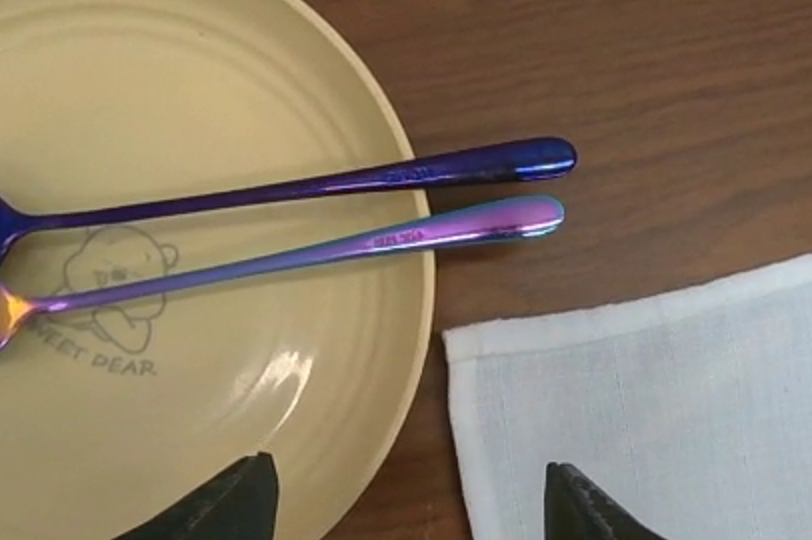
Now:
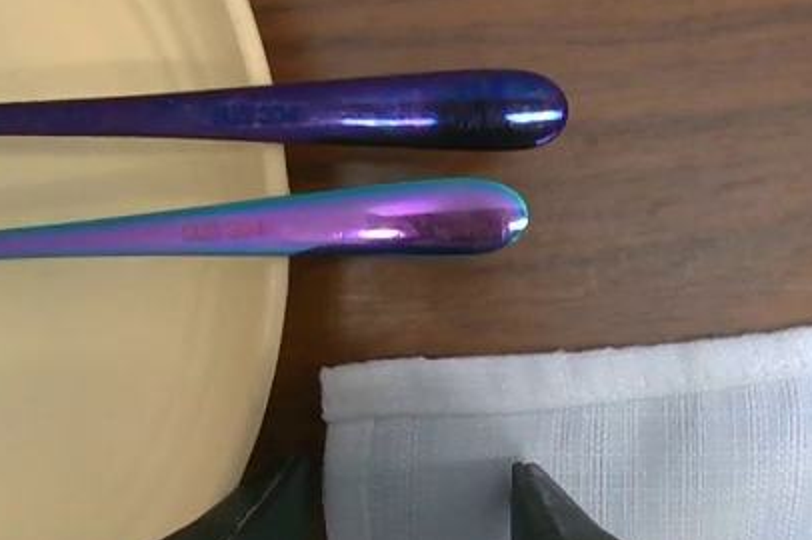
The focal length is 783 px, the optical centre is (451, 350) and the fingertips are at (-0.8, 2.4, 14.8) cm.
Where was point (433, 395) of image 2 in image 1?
[509, 341]
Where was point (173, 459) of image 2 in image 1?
[365, 385]
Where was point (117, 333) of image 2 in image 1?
[316, 319]
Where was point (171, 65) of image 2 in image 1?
[335, 160]
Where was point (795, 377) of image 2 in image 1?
[722, 307]
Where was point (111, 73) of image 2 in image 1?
[301, 168]
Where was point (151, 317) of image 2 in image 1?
[338, 306]
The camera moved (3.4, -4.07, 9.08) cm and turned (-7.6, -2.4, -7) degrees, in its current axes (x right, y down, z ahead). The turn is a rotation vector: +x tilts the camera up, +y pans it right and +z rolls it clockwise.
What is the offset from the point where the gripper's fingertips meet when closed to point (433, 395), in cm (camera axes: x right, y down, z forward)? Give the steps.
Same point in image 1: (509, 341)
Lens distortion: small
With the camera's turn undone = (509, 341) rotated by (7.6, 2.4, 7) degrees = (550, 246)
Disparity in y = 246 − 395 = -149 px
Pixels from centre = 246 − 350 = -104 px
Depth = (focal length × move down − pixels from centre × move ahead) ÷ disparity = (783 × (-4.07) − (-104) × 9.08) ÷ (-149) = (-3186.81 − (-944.32)) ÷ (-149) = -2242.49 ÷ (-149) = 15.1 cm
Right of the camera = (x − centre x) × depth ÷ focal length = (433 − 451) × 15.1 ÷ 783 = -0.3 cm
Down from the camera = (y − centre y) × depth ÷ focal length = (395 − 350) × 15.1 ÷ 783 = 0.9 cm
From the fingertips = (right, down, depth) − fingertips = (-0.3, 0.9, 15.1) − (-0.8, 2.4, 14.8) = (0.5, -1.5, 0.3) cm
Would the fingertips close on that exact spot? maybe
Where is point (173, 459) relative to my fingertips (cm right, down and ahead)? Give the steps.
Same point in image 1: (365, 385)
Lens distortion: small
With the camera's turn undone = (365, 385) rotated by (7.6, 2.4, 7) degrees = (401, 272)
Disparity in x = 401 − 173 = 228 px
Pixels from centre = 401 − 451 = -50 px
Depth = (focal length × move right − pixels from centre × move ahead) ÷ disparity = (783 × 3.4 − (-50) × 9.08) ÷ 228 = (2662.2 − (-454)) ÷ 228 = 3116.2 ÷ 228 = 13.7 cm
Right of the camera = (x − centre x) × depth ÷ focal length = (173 − 451) × 13.7 ÷ 783 = -4.9 cm
Down from the camera = (y − centre y) × depth ÷ focal length = (459 − 350) × 13.7 ÷ 783 = 1.9 cm
From the fingertips = (right, down, depth) − fingertips = (-4.9, 1.9, 13.7) − (-0.8, 2.4, 14.8) = (-4.1, -0.5, -1.1) cm
Would the fingertips close on that exact spot? maybe
